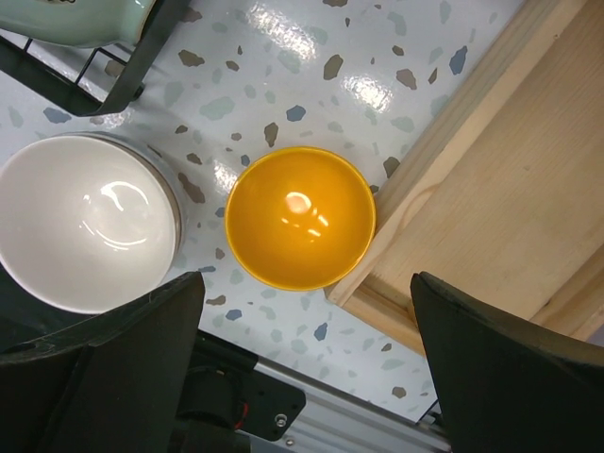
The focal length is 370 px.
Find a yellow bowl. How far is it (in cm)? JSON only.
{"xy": [300, 211], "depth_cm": 30.6}
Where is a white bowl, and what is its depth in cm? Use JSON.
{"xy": [89, 219], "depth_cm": 31.4}
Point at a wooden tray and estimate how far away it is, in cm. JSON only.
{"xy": [492, 207], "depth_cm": 34.0}
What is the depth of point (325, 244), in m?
0.308
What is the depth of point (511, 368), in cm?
7.4
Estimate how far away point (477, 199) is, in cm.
33.6
